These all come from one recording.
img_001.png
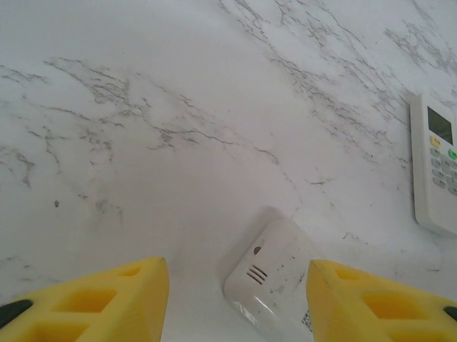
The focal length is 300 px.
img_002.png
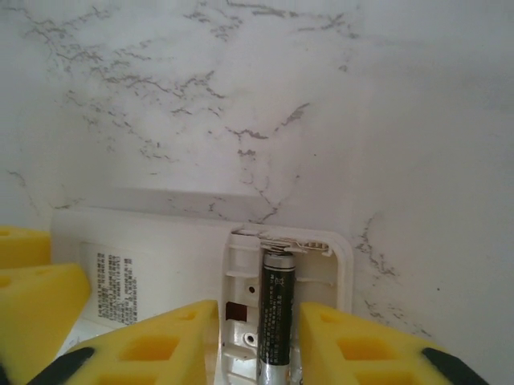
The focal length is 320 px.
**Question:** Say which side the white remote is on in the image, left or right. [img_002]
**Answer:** Left.

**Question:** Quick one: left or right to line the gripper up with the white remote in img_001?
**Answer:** Right.

